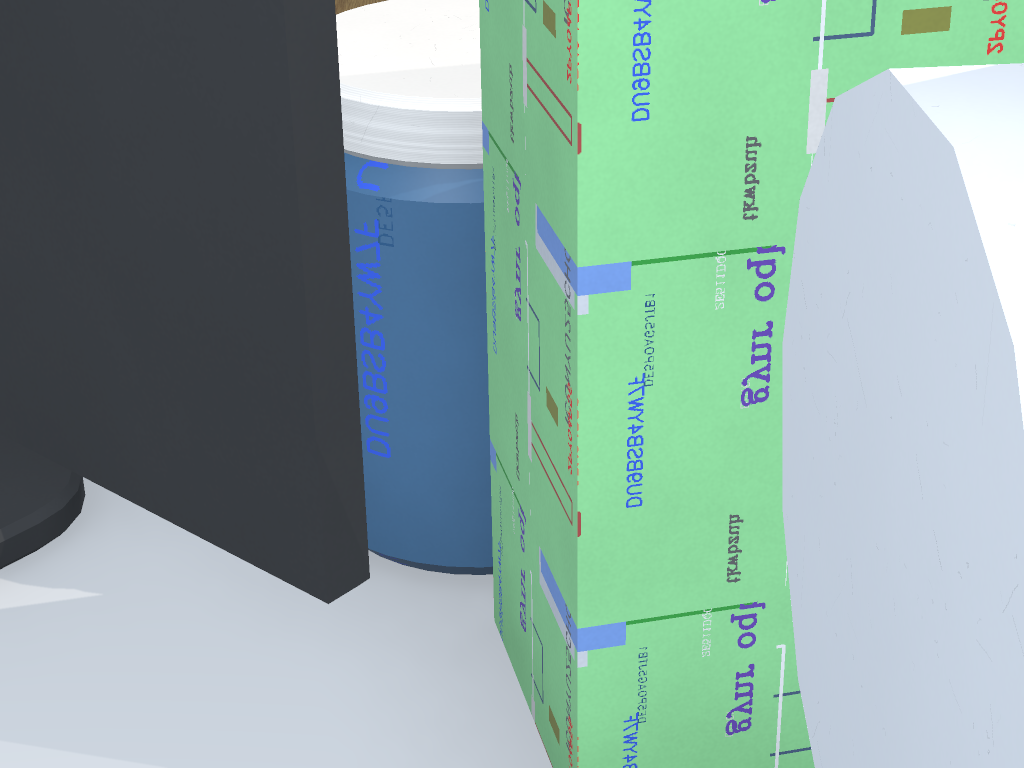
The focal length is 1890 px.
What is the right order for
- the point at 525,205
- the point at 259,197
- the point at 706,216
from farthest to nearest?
1. the point at 525,205
2. the point at 706,216
3. the point at 259,197

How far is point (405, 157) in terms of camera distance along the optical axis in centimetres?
37.8

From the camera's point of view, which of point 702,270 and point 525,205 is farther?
point 525,205

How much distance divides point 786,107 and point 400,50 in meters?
0.13

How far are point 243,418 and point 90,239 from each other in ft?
0.11

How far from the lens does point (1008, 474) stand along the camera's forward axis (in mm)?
163

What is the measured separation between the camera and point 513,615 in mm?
385

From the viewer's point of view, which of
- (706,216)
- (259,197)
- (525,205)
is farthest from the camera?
(525,205)

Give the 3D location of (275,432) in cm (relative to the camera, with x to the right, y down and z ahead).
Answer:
(-3.1, 0.6, 24.7)

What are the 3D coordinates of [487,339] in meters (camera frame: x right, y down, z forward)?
(-0.005, -0.009, 0.376)

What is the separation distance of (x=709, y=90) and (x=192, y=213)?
0.09 m

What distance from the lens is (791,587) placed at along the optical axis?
256 millimetres

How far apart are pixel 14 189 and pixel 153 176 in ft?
0.11

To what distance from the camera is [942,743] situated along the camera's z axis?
18.7 centimetres

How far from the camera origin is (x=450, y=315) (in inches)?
15.30

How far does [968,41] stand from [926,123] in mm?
119

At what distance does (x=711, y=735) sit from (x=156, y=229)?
15.4cm

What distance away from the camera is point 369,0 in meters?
3.59

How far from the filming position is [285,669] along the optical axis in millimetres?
395

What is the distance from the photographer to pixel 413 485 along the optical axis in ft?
1.34

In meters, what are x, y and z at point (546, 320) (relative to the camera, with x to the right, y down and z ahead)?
(0.006, -0.011, 0.322)
